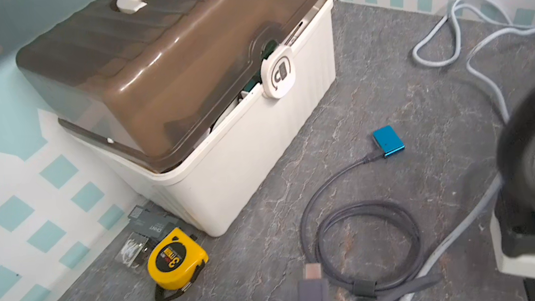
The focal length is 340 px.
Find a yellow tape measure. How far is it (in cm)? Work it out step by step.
Position in the image: (175, 259)
Opposite edges: (152, 250), (190, 284)
Apparent size = √((190 - 152)² + (284 - 250)²) = 51 px
Real size ≈ 5.9 cm
Depth = focal length · real size / apparent size = 340 · 5.9 / 51 = 39.3 cm
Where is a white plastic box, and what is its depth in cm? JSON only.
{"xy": [205, 191], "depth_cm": 34.8}
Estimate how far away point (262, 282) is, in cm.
36.9
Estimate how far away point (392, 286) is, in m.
0.330
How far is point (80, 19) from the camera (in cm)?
33.4
